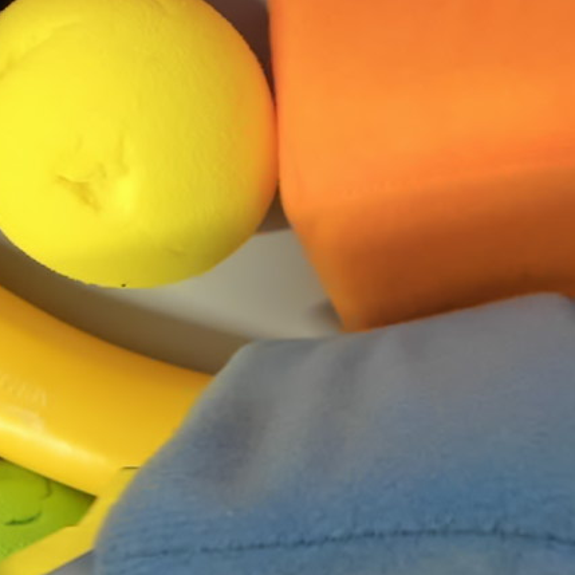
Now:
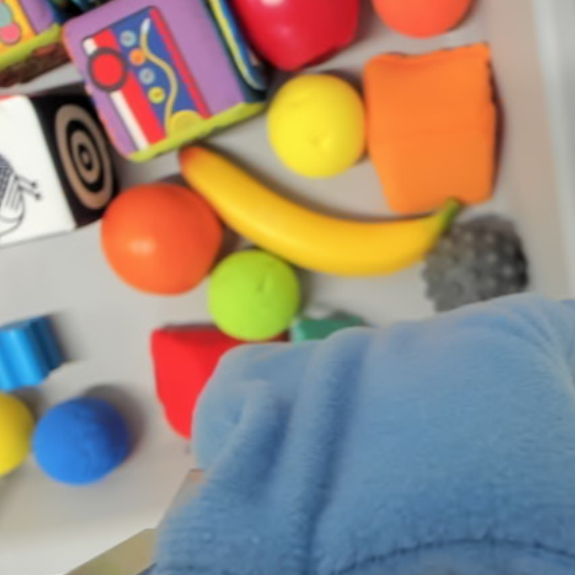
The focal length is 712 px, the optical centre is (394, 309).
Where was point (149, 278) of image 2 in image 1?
out of view
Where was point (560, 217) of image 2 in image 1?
out of view
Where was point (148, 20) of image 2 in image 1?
out of view
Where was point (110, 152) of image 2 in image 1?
out of view
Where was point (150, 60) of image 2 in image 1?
out of view
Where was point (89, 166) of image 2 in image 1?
out of view
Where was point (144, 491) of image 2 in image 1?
out of view
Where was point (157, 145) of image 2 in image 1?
out of view
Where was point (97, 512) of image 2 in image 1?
out of view
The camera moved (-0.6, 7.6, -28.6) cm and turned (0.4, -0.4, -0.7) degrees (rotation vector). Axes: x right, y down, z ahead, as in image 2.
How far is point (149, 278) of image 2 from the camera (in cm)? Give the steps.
Match in image 1: out of view, so can't triangulate
Depth by eye ≈ 42.5 cm
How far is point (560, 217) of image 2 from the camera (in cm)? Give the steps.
Match in image 1: out of view, so can't triangulate
Depth by eye ≈ 35.9 cm
